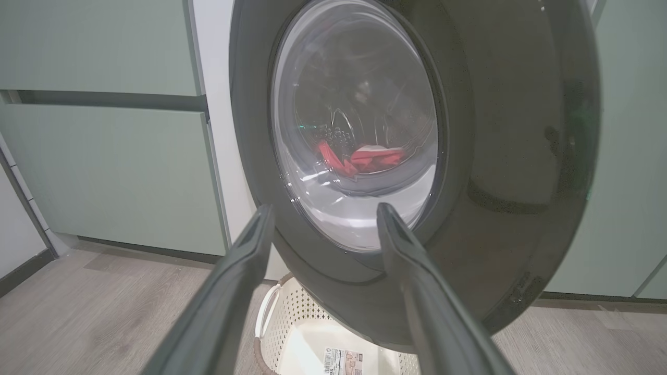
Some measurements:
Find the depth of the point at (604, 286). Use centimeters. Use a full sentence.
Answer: Seen from the camera, the point at (604, 286) lies at a depth of 63.3 centimeters.
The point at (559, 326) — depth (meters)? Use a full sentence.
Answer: From the lens, the point at (559, 326) is about 0.670 meters away.
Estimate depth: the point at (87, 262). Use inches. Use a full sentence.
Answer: Along the camera's viewing axis, the point at (87, 262) is 31.3 inches out.
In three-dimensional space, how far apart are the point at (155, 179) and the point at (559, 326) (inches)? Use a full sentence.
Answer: Measured point to point, the point at (155, 179) and the point at (559, 326) are 44.5 inches apart.
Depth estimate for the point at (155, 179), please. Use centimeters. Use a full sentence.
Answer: In camera coordinates, the point at (155, 179) has a depth of 61.6 centimeters.
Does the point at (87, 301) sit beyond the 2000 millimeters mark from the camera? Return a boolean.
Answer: False
